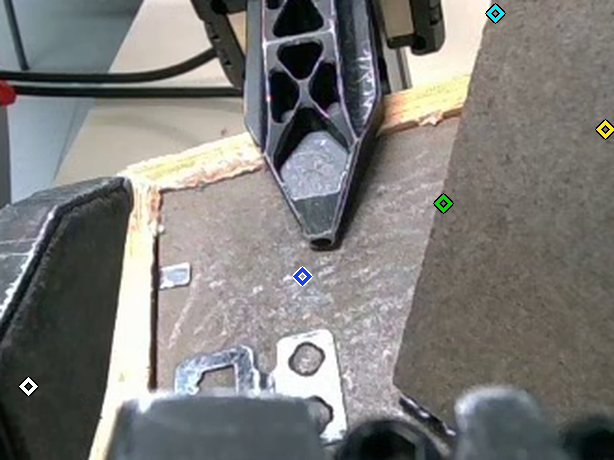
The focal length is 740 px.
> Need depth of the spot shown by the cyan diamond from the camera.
8.0 centimeters.
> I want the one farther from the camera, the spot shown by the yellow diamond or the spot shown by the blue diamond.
The spot shown by the blue diamond.
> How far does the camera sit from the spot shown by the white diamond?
6.6 centimeters.
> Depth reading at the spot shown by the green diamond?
9.1 centimeters.
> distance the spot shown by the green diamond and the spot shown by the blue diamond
4.2 centimeters.
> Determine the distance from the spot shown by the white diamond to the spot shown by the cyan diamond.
6.1 centimeters.
